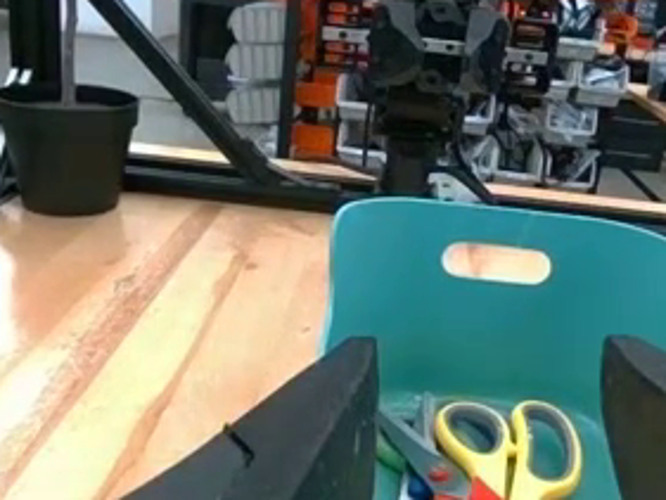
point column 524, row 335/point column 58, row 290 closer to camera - point column 524, row 335
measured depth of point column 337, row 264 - 39.4cm
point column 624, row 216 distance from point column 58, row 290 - 56.2cm
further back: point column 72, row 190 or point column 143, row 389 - point column 72, row 190
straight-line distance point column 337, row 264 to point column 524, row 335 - 12.0cm
